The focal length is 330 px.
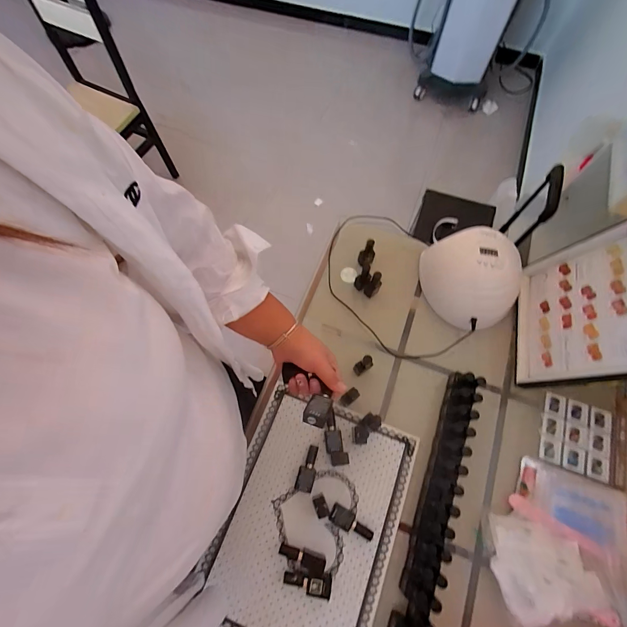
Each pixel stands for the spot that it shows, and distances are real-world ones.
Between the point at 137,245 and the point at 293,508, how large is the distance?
52.8 centimetres

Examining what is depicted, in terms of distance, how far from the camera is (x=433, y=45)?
6.658 ft

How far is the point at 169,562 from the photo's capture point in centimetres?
29.8

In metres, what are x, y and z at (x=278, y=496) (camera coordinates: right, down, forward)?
(-0.063, 0.330, 0.588)

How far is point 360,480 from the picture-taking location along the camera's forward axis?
0.600 m

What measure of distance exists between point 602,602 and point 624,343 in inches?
16.26

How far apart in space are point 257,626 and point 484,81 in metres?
2.494

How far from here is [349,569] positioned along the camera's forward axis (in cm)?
54.6

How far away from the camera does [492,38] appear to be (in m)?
1.784

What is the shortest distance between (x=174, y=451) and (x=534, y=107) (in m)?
2.559

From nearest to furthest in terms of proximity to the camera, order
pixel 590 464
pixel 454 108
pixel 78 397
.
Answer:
1. pixel 78 397
2. pixel 590 464
3. pixel 454 108

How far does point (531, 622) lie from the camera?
19.60 inches

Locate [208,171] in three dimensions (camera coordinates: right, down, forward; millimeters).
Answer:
(-535, -723, 1693)

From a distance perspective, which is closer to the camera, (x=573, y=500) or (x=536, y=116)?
(x=573, y=500)

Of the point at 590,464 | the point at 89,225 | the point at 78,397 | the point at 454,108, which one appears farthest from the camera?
the point at 454,108

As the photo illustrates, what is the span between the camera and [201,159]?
1.732 meters

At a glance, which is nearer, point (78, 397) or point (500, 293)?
point (78, 397)

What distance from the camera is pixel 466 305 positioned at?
0.682m

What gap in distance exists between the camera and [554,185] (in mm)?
807

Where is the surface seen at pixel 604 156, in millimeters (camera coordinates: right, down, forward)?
(668, -360, 762)

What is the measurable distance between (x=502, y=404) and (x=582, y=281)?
27.6cm

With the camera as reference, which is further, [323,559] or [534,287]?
[534,287]

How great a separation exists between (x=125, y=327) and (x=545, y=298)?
0.760 m
